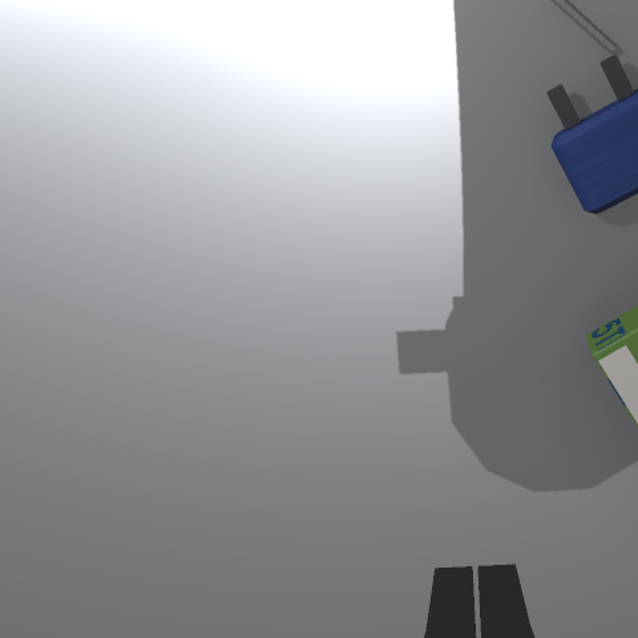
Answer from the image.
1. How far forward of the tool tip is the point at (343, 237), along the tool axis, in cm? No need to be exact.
The point at (343, 237) is 28 centimetres ahead.
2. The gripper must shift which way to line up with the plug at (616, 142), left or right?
From what I can see, right.
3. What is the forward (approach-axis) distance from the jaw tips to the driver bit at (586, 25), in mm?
Approximately 269 millimetres.
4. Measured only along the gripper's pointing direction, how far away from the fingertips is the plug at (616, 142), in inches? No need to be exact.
10 inches from the fingertips.
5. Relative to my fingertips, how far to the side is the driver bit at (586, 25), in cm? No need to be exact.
It's 5 centimetres to the right.
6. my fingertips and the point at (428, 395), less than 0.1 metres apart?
no
